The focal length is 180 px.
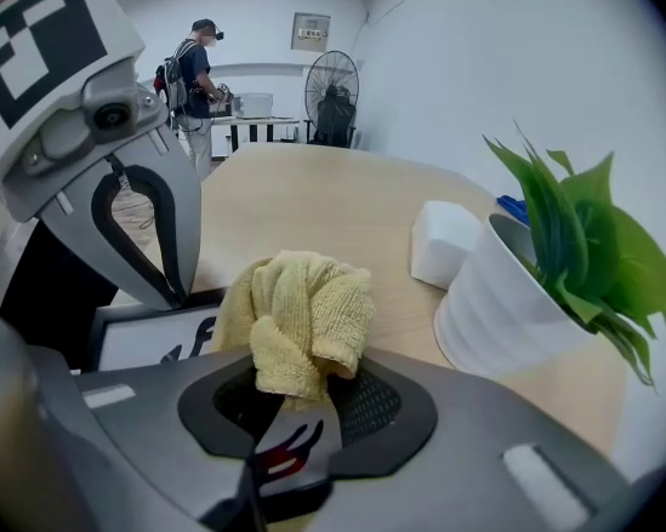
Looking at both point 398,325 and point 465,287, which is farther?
point 398,325

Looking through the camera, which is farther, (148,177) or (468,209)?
(468,209)

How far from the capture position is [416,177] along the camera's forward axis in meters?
0.49

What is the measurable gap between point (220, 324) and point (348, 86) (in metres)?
2.50

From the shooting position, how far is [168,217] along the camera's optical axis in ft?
0.27

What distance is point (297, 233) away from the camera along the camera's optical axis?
0.21 metres

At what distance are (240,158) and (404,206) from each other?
0.40m

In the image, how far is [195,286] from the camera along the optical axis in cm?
13.0

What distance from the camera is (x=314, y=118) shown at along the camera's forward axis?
1.79m

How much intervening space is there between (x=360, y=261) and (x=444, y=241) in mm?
83

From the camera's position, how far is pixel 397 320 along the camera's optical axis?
15.0 centimetres

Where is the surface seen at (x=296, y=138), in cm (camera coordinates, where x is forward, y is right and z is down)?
(227.0, -49.6, -184.7)

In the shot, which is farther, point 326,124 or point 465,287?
point 326,124

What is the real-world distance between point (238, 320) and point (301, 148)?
0.59 metres

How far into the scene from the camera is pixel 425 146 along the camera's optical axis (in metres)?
1.03

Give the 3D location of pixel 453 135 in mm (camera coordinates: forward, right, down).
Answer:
(797, 691, -711)

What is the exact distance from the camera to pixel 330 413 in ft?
0.34
